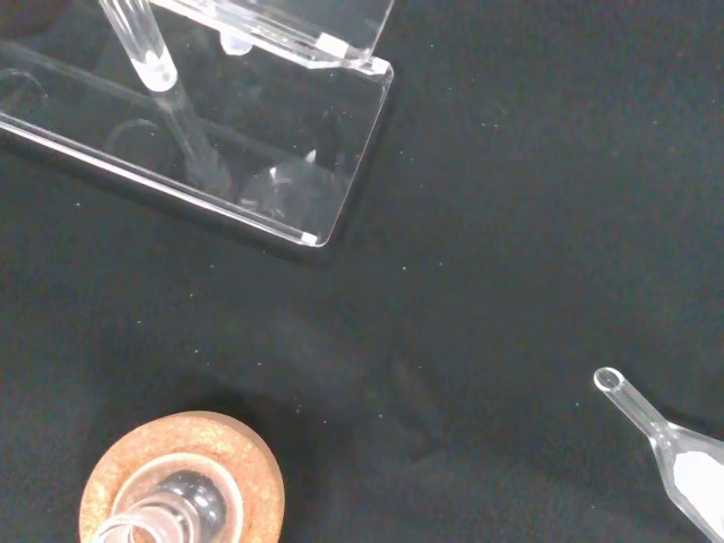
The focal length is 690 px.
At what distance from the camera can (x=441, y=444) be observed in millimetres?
308

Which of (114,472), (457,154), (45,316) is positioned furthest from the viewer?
(457,154)

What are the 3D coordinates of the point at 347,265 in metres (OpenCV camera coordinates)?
(-0.008, -0.003, 0.316)

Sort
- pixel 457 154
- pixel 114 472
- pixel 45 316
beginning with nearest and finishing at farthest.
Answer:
pixel 114 472, pixel 45 316, pixel 457 154

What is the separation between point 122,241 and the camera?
310 millimetres

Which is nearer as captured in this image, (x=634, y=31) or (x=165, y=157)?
(x=165, y=157)

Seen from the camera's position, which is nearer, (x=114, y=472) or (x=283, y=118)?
(x=114, y=472)

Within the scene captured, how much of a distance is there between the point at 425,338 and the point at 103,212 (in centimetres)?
15.6

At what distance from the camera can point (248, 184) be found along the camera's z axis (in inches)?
12.49

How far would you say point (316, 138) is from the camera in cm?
32.3

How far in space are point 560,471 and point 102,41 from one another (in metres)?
0.286

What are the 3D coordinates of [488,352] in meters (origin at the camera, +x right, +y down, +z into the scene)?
(0.056, 0.036, 0.316)

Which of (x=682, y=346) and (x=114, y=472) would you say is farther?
(x=682, y=346)

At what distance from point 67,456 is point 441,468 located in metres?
0.161

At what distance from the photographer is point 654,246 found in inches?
12.96

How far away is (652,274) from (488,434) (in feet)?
0.357

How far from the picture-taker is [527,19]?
0.341 m

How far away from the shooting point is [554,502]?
0.308 m

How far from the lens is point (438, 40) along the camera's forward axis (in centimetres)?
33.6

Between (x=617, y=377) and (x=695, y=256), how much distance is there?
0.071 meters

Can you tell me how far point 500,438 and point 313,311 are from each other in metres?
0.101

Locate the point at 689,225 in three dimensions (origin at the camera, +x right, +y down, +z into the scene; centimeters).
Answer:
(15.4, -2.2, 33.2)

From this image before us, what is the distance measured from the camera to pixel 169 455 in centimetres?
26.9
